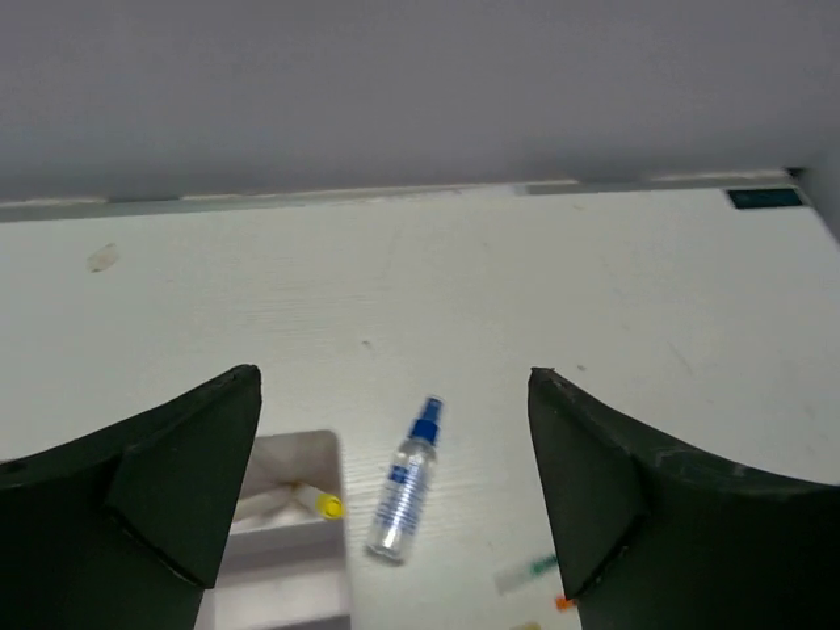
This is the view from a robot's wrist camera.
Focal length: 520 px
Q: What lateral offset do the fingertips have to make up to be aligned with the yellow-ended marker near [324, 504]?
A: Roughly 4.5 centimeters to the left.
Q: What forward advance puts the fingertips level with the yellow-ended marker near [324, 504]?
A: The yellow-ended marker near [324, 504] is 2.5 centimeters ahead.
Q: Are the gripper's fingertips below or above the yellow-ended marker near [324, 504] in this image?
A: The gripper's fingertips appear above the yellow-ended marker near [324, 504] in the image.
